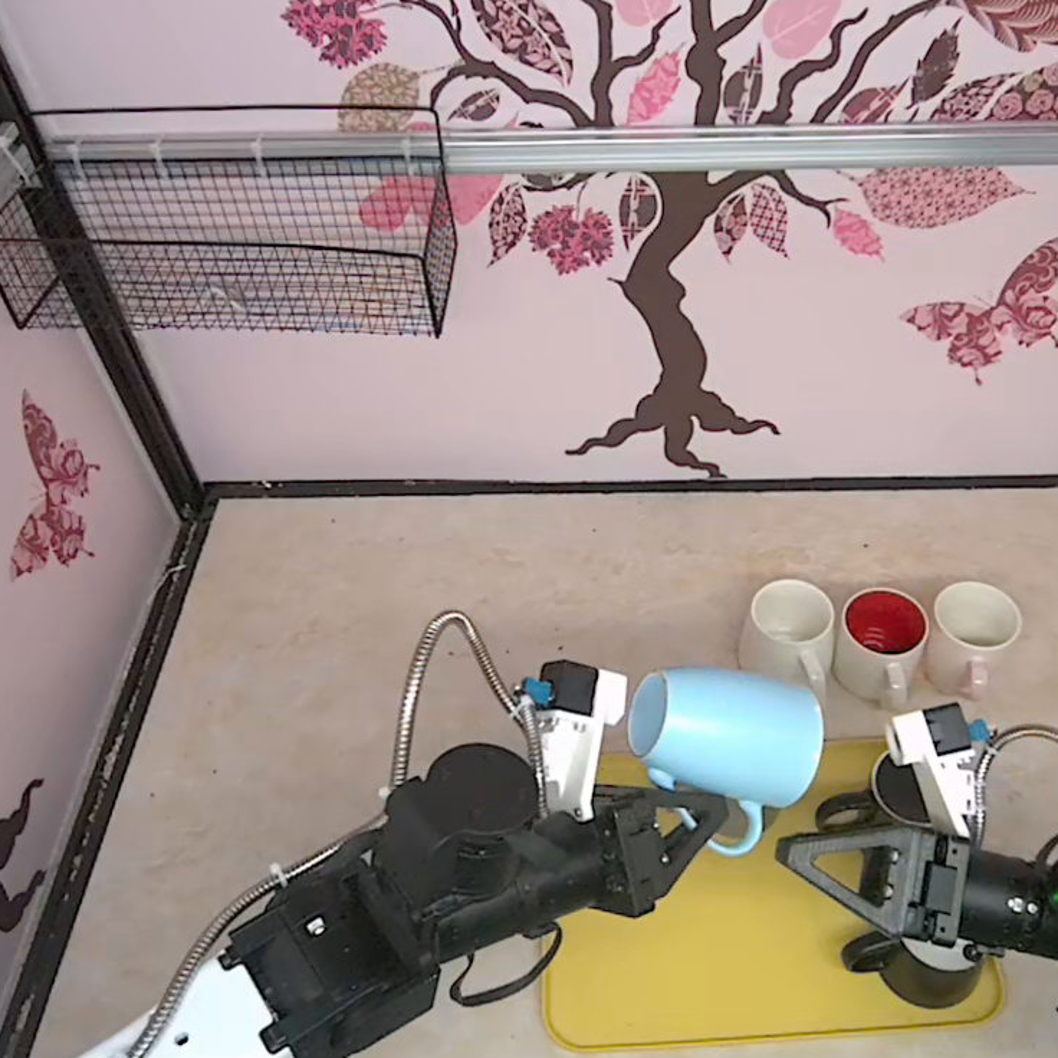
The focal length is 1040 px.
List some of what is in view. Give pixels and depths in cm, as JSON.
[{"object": "pale pink mug", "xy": [976, 624], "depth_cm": 101.5}, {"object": "black wire basket", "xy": [147, 210], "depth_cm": 96.1}]
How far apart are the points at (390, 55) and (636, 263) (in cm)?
30.1
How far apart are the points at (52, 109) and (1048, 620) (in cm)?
107.2
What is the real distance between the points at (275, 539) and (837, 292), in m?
0.685
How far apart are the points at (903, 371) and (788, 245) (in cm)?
21.4
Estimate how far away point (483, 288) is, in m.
1.078
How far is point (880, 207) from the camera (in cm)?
102.9
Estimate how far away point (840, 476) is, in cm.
127.1
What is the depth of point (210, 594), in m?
1.145
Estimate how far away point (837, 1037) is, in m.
0.844
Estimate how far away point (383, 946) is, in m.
0.517
